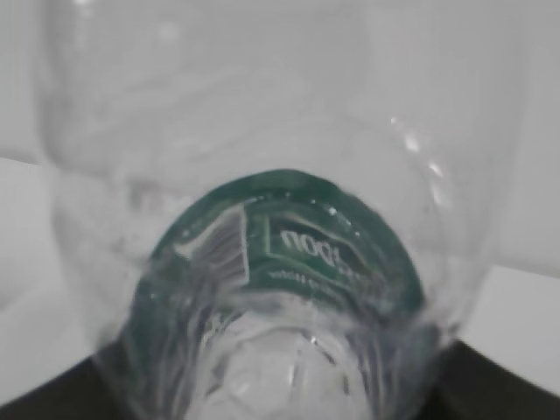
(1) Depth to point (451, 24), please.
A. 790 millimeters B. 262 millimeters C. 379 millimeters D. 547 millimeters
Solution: C.
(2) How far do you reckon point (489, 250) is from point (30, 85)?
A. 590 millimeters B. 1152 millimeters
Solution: A.
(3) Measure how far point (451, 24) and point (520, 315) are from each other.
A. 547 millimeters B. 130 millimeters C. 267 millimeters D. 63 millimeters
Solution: C.
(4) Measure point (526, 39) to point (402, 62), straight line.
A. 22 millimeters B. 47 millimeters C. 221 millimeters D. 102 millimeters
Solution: D.
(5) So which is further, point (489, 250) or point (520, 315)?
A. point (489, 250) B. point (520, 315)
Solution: A.
